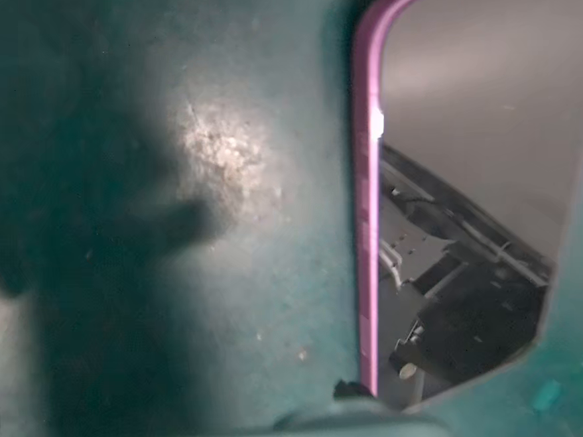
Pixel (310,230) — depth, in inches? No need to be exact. Approximately 5 inches.
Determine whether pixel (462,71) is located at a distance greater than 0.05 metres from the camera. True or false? True.
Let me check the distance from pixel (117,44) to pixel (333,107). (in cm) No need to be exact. Approximately 6 centimetres.
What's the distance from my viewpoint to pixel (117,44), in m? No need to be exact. Approximately 0.09 metres.
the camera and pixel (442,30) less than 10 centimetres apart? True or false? False.
